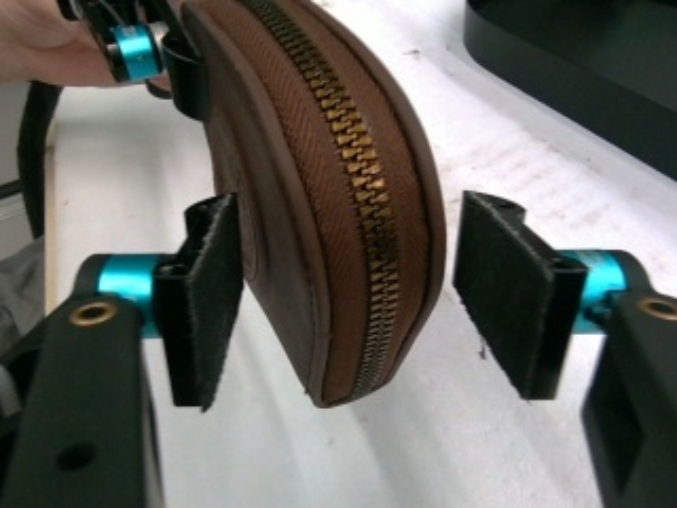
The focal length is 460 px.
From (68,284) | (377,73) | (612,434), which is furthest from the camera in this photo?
(68,284)

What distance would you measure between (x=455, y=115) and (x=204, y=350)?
9.20 inches

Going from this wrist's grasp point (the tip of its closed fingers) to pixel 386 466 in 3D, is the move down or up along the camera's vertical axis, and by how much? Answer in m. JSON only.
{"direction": "down", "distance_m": 0.064}

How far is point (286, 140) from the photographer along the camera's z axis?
89 mm

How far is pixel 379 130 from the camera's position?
3.60 inches

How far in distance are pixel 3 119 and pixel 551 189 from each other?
2.17 m

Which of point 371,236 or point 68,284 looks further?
point 68,284

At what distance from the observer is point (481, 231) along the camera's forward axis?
0.334ft

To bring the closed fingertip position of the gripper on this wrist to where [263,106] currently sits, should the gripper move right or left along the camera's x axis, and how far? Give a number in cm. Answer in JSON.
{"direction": "left", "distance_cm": 1.8}

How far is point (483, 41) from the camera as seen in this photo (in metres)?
0.29

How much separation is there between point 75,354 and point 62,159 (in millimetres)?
300

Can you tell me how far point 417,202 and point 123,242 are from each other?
0.651ft

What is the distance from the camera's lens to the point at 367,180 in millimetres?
90

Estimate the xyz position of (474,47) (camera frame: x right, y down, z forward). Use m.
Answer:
(0.087, -0.133, 0.300)

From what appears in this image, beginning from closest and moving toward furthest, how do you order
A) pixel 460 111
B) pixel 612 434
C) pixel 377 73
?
pixel 612 434, pixel 377 73, pixel 460 111

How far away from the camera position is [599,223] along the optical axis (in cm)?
20.7

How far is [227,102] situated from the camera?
11.1cm

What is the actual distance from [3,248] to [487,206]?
61.26 inches

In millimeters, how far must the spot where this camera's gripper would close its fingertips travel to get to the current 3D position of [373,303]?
18

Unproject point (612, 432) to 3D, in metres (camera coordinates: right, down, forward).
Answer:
(0.043, 0.028, 0.074)

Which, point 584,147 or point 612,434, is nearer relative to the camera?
point 612,434

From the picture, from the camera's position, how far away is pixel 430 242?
96mm

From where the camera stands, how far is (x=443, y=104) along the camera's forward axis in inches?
11.00

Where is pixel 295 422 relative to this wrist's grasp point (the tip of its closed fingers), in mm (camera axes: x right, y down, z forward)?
(-18, 55, 54)

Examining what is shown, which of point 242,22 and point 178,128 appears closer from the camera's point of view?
point 242,22

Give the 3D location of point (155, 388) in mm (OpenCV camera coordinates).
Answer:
(-74, 55, 183)

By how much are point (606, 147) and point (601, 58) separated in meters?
0.09
